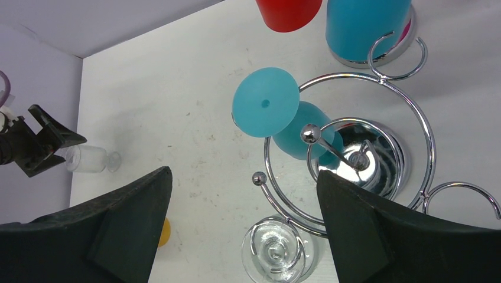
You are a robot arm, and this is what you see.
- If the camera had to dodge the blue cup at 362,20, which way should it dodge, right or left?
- Left.
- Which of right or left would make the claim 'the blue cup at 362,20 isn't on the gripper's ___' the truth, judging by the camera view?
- Left.
